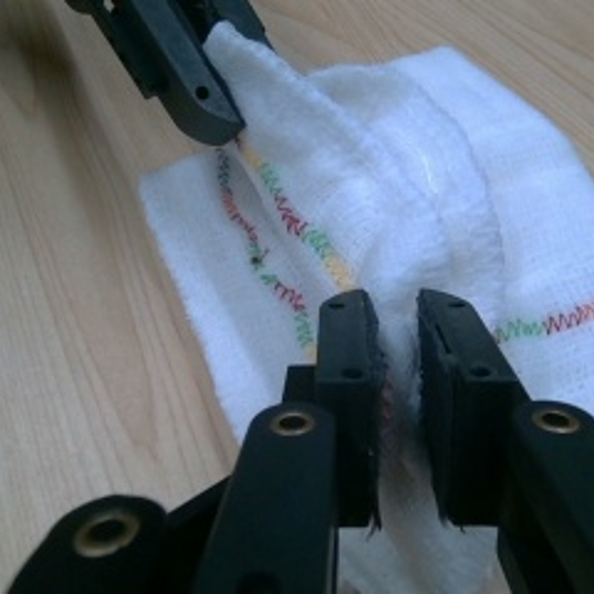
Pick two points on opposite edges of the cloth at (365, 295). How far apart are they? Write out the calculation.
Physical size ≈ 12.0 cm
Opposite edges: (221, 402), (569, 144)
Size in the image = sqrt((569 - 221)^2 + (402 - 144)^2) = 433 px
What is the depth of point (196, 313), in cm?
15.2
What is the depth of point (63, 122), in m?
0.200
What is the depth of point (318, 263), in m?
0.108
